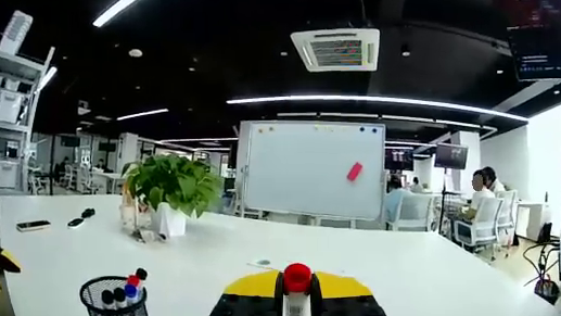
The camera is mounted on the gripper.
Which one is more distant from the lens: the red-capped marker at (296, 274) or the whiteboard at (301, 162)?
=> The whiteboard
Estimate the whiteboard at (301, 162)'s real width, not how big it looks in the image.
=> Roughly 22.8 inches
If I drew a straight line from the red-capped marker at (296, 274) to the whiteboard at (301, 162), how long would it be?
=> Roughly 53.1 inches
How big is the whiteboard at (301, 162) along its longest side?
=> Roughly 34.7 inches
